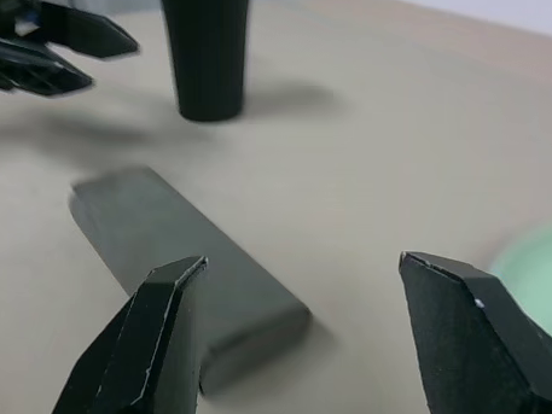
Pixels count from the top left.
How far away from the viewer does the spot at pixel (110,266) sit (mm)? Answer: I'd say 217 mm.
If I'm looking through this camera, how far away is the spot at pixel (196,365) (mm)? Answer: Its depth is about 89 mm.
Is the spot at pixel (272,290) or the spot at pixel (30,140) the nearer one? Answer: It looks like the spot at pixel (272,290) is nearer.
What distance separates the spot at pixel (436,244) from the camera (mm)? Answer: 252 mm from the camera.
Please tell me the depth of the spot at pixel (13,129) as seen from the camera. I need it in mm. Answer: Depth: 353 mm.
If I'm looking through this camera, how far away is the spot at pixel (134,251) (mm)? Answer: The depth is 213 mm.
